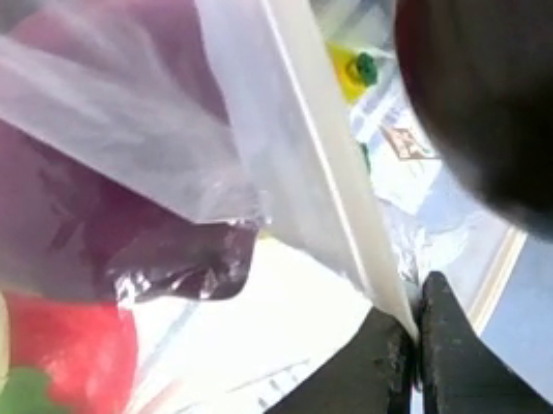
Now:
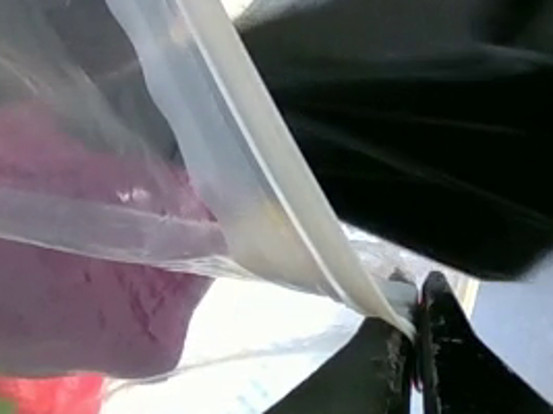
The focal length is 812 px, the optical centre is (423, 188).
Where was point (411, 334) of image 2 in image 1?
on the gripper
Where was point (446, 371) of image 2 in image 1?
on the gripper
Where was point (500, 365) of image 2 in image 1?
on the gripper
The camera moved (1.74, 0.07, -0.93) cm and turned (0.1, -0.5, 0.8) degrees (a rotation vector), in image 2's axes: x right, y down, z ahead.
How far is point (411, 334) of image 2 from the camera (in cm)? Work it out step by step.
Same point in image 1: it moves with the camera, so can't triangulate
Estimated depth ≈ 11.7 cm
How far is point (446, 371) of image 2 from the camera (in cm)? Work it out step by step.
Same point in image 1: it moves with the camera, so can't triangulate
Estimated depth ≈ 9.7 cm
